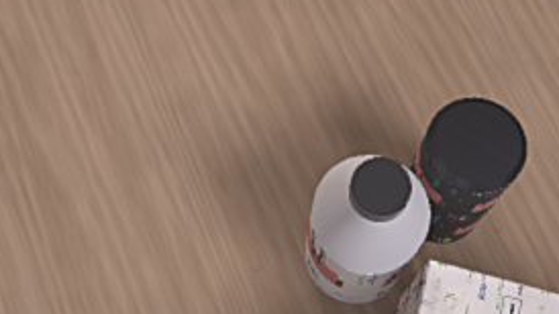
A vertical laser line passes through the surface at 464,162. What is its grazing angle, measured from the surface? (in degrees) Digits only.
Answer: 90
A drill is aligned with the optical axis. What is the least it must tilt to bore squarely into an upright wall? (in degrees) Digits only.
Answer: 73
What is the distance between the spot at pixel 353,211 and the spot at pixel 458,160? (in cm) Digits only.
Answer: 6.4
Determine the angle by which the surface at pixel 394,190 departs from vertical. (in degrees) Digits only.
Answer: 90
